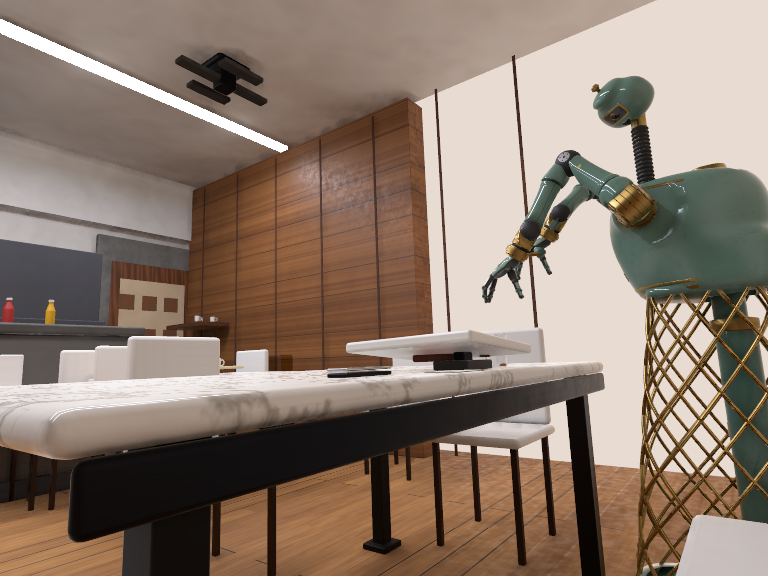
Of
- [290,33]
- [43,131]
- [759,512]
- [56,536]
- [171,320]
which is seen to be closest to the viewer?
[759,512]

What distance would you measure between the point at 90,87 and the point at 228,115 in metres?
1.14

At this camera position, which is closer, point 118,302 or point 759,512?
point 759,512

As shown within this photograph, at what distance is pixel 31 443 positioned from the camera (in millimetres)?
358

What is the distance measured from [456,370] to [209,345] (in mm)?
1464

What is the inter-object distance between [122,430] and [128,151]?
5.79m

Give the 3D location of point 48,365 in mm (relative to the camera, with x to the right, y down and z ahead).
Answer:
(-2295, 530, 3224)

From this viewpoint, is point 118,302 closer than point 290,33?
No

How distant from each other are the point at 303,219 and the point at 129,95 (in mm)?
1890

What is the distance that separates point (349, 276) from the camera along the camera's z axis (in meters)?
4.48

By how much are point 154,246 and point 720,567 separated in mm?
6273

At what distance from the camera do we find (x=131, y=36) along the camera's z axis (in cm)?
345.1

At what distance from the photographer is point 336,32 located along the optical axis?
3.48m

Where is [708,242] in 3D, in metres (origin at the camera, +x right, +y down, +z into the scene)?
(0.746, -0.105, 1.084)

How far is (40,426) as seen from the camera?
1.153 ft

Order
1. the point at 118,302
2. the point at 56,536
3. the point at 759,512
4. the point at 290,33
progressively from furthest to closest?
1. the point at 118,302
2. the point at 290,33
3. the point at 56,536
4. the point at 759,512

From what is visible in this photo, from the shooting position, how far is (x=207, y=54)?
3.68 meters

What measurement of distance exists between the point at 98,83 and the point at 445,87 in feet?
9.80

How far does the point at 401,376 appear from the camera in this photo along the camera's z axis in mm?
785

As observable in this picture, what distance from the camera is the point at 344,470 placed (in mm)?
3482

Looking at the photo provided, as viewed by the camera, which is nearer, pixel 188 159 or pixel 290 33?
pixel 290 33

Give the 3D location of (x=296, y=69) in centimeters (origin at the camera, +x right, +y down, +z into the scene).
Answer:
(-72.5, -181.1, 390.5)

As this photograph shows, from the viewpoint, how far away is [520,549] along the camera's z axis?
179.9 centimetres
